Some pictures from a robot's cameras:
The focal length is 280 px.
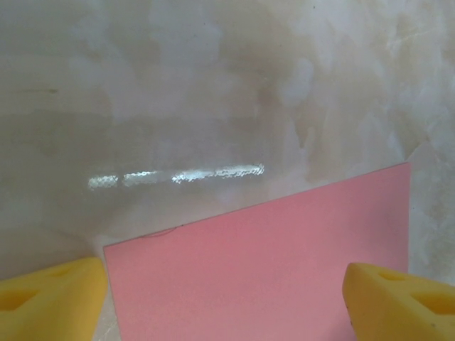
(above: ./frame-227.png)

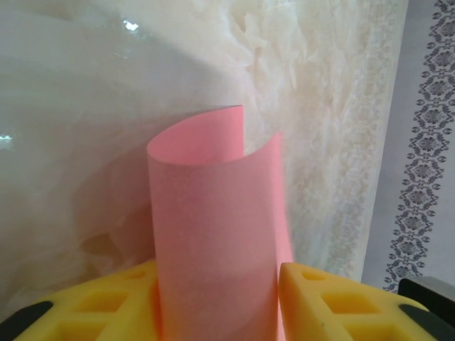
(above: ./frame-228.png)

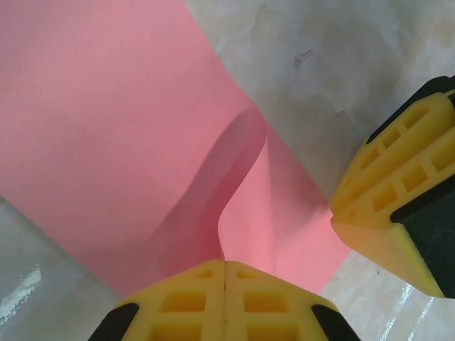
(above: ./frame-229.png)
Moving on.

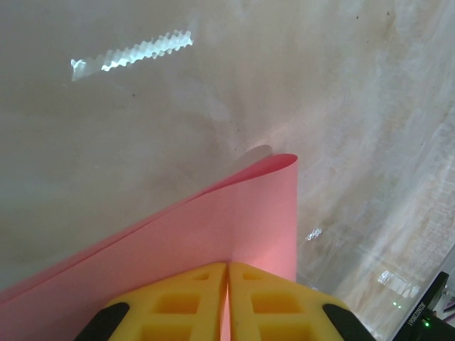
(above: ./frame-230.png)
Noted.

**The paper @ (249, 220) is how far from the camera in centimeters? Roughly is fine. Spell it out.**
nine centimetres

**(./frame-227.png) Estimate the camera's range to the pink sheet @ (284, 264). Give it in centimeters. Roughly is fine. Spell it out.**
fourteen centimetres

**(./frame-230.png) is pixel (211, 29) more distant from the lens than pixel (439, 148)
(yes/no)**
no

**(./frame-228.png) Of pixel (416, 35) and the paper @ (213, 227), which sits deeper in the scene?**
pixel (416, 35)

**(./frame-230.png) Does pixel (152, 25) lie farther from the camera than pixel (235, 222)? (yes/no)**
no

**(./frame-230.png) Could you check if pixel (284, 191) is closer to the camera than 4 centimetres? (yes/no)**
no

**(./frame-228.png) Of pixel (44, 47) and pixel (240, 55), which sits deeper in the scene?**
pixel (240, 55)

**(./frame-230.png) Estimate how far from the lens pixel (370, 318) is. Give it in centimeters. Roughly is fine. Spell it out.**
twenty-five centimetres

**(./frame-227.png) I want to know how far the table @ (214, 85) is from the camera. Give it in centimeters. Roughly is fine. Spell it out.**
eleven centimetres

